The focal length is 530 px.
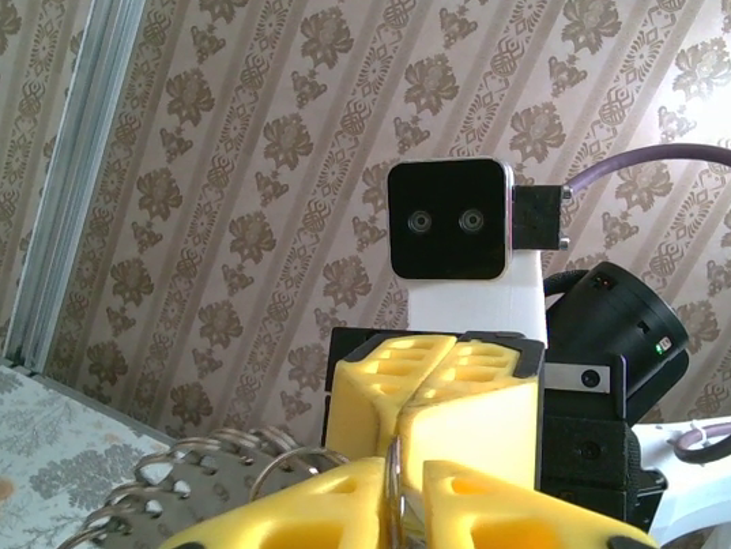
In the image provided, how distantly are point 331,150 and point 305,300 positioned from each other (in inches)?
7.93

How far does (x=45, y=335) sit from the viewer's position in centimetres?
80.5

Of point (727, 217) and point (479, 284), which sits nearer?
point (479, 284)

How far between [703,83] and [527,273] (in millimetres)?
567

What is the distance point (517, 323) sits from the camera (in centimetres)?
19.2

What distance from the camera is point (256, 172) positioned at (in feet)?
2.321

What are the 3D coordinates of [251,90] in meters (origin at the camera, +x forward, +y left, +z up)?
(0.689, 0.145, 0.234)

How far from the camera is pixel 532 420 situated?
0.113m

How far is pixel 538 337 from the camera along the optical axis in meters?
0.191

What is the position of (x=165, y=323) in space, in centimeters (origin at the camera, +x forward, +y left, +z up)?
(77.6, 28.6, -7.1)

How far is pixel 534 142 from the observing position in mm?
636

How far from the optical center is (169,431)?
2.651 ft

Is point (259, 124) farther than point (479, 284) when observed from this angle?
Yes

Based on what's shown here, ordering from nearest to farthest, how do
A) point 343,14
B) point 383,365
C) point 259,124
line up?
point 383,365
point 343,14
point 259,124

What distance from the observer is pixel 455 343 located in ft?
0.515

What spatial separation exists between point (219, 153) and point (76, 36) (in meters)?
0.213

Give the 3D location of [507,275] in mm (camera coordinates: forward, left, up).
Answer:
(188, -51, -1)

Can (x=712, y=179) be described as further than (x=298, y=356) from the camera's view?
No

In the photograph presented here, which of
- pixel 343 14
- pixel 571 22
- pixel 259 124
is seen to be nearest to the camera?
pixel 571 22

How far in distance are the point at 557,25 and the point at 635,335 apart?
0.505 m

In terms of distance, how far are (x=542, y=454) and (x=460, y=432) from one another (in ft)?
0.266

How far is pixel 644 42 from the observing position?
594 mm

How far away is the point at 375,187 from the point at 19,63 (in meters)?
0.422
